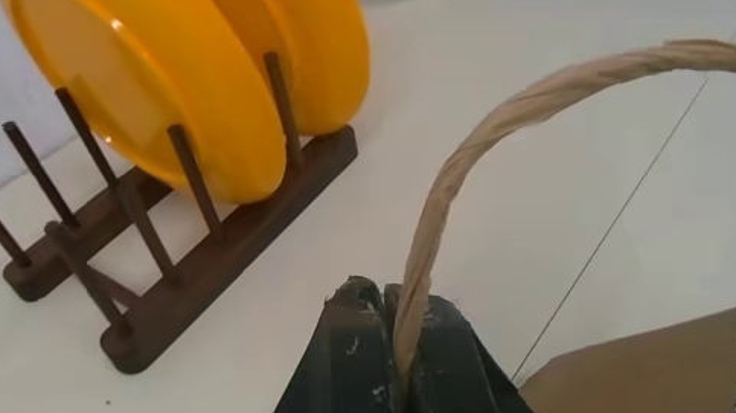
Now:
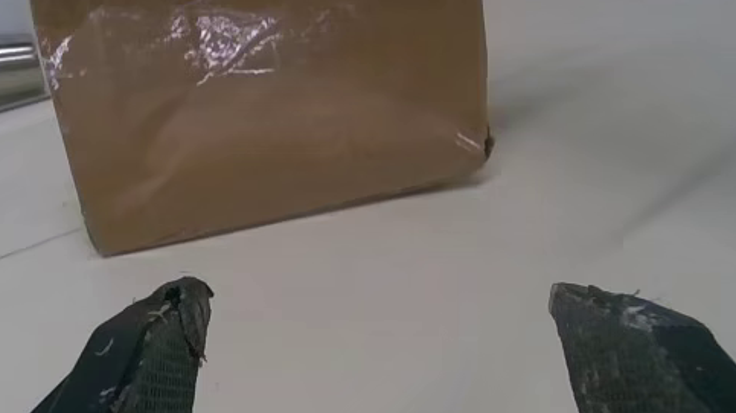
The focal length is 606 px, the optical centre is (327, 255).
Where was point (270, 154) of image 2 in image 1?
out of view
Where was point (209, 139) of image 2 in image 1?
out of view
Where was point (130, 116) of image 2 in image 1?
out of view
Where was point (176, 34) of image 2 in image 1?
out of view
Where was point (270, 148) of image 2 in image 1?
out of view
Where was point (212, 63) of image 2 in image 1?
out of view
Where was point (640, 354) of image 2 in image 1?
on the gripper
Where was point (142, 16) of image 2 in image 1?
out of view
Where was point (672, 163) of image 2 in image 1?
out of view
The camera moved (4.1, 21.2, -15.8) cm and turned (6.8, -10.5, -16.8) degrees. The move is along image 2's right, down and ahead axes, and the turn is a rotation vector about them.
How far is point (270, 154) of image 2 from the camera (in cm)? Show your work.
In image 1: out of view, so can't triangulate
Depth by eye ≈ 28.7 cm
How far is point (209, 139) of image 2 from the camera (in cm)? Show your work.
In image 1: out of view, so can't triangulate
Depth by eye ≈ 28.0 cm
